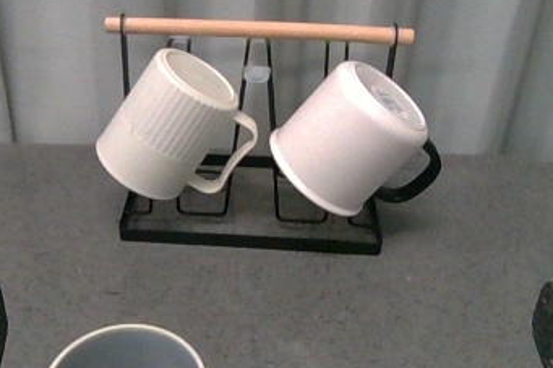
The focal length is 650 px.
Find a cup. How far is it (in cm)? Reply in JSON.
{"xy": [179, 107], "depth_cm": 47.3}
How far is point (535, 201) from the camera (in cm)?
61.6
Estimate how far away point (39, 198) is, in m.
0.612
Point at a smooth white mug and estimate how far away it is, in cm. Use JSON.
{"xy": [359, 127], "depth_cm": 45.8}
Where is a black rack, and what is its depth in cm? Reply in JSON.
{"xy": [197, 219], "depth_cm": 57.8}
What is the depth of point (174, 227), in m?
0.570
